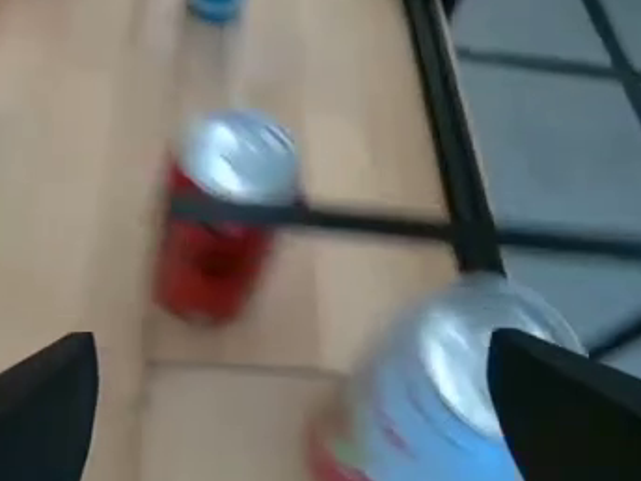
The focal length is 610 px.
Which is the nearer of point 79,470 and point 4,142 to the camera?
point 79,470

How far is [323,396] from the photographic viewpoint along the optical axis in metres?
0.300

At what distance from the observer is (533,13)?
215.3 cm

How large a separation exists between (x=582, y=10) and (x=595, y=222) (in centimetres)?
93.2

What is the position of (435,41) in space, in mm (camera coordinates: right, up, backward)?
(93, 165, -529)

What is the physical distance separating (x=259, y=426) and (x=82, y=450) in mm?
198

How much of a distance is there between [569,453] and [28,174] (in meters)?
0.366

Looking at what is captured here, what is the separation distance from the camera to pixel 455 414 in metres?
0.179

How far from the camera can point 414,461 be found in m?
0.197

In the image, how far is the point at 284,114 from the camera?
0.454 metres

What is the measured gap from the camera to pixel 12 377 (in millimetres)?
79

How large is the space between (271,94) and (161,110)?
0.283 ft

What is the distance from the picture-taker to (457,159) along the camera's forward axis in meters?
0.461

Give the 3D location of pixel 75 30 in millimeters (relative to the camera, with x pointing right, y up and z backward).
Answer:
(-188, 161, -446)

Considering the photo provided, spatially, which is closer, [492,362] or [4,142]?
[492,362]

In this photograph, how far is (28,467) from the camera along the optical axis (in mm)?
72

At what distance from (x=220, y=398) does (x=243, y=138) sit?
123 mm

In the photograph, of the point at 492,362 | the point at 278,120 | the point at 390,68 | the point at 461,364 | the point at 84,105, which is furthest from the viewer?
the point at 390,68

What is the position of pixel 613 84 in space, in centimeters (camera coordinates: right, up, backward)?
(90.0, 48.2, -204.9)

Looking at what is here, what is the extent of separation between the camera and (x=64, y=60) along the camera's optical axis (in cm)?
42.8

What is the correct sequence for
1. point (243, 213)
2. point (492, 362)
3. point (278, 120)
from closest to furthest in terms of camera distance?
1. point (492, 362)
2. point (243, 213)
3. point (278, 120)

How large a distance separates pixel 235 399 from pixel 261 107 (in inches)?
9.54

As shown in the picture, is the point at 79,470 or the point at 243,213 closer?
the point at 79,470
